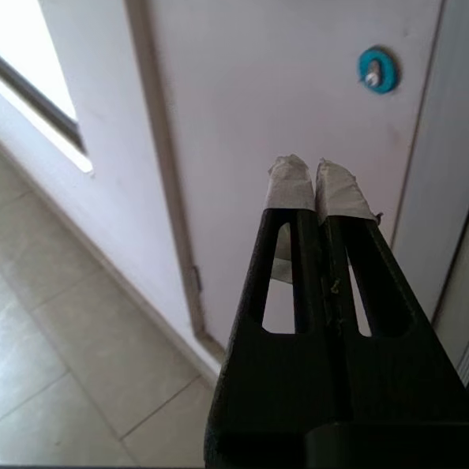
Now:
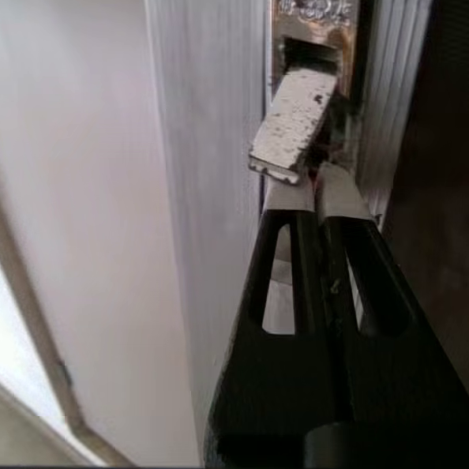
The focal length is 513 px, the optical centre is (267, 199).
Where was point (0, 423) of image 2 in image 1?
[131, 321]
